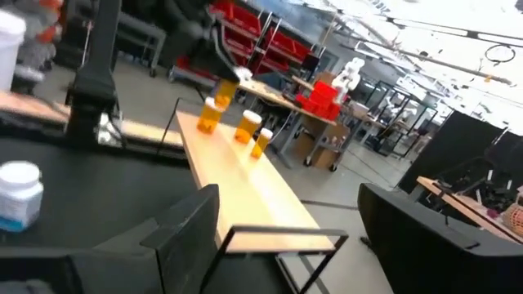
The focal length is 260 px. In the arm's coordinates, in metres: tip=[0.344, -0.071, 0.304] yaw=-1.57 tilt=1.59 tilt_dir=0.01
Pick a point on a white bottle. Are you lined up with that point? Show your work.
White bottle: at (20, 184)
Where the gripper would land, going straight down: below the image
Gap right in the image: about -0.252 m
Gap up in the image: about 0.204 m
Image right, in the arm's axes = (cos(yaw), sin(yaw)) = (cos(-1.57), sin(-1.57)) = (0.001, -1.000)
Image up, in the arm's axes = (-sin(yaw), cos(yaw)) = (1.000, 0.001)
Move = gap right * image right + gap up * image up = -0.252 * (0.001, -1.000) + 0.204 * (1.000, 0.001) = (0.204, 0.252) m
New position = tip + move = (0.344, -0.071) + (0.204, 0.252) = (0.548, 0.181) m
Distance to move = sqrt(0.204^2 + 0.252^2) = 0.324 m
Lined up (within 0.02 m)? 0.324 >= 0.02, so no
